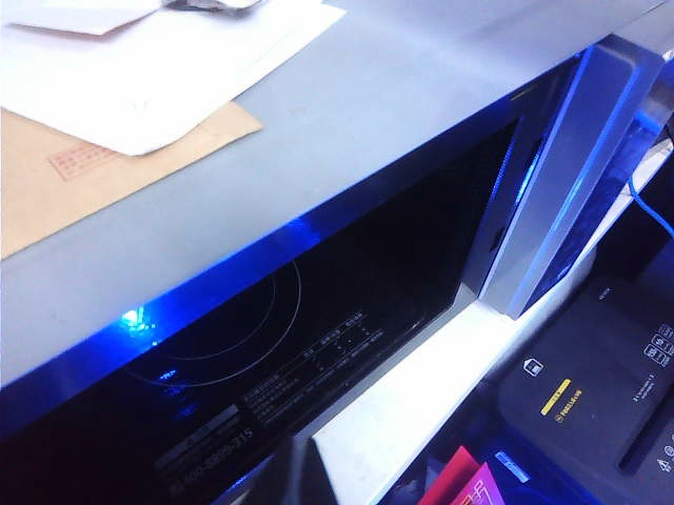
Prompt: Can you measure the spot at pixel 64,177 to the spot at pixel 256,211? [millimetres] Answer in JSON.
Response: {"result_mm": 64}

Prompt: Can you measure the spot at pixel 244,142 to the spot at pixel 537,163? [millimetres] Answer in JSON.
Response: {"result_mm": 202}

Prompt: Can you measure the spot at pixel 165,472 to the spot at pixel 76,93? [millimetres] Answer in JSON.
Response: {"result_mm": 237}

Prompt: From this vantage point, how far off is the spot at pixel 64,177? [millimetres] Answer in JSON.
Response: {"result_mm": 157}

